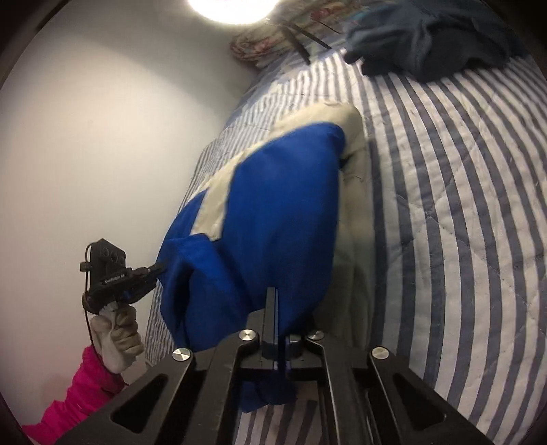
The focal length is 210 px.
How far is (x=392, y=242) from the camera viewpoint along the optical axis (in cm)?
13.3

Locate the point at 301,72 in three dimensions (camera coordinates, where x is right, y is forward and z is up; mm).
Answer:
(74, 422, 425)

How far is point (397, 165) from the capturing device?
0.493 ft

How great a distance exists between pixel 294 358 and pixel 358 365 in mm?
26

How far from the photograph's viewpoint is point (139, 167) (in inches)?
21.06

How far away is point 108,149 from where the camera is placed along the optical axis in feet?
1.50

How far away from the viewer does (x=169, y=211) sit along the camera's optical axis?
60.3 cm

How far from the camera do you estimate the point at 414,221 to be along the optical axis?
12.5 cm

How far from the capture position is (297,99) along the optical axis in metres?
0.35

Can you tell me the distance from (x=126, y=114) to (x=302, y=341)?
0.79 meters

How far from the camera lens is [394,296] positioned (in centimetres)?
11.8

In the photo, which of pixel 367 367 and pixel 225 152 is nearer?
pixel 367 367

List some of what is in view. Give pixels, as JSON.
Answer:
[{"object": "pink sleeve", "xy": [79, 393]}]

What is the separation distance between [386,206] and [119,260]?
334 millimetres

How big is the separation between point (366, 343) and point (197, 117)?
856 mm

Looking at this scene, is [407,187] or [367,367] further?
[407,187]

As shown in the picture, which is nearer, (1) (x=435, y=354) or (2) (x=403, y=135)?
(1) (x=435, y=354)

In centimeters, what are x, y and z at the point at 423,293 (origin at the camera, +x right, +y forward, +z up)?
(9.3, 10.3, -3.6)
